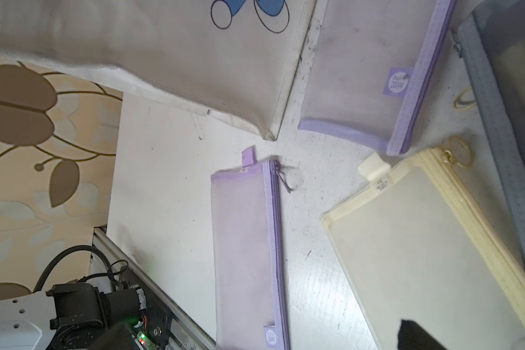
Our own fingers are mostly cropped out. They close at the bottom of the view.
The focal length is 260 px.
Project the fingertip-to-lilac pencil pouch @ (251, 323) vector onto the approach axis: how long is it, in cm? Answer: 15.5 cm
If we only count the gripper's forward direction, how far is the cream-trimmed pencil pouch @ (432, 269) from the fingertips, in cm? Answer: 9.3 cm
teleop check: sideways distance from claw to the lilac pencil pouch @ (251, 323), in cm? Answer: left 1.1 cm
Does the cream-trimmed pencil pouch @ (432, 269) lie on the left-hand or right-hand side of the gripper? Answer: right
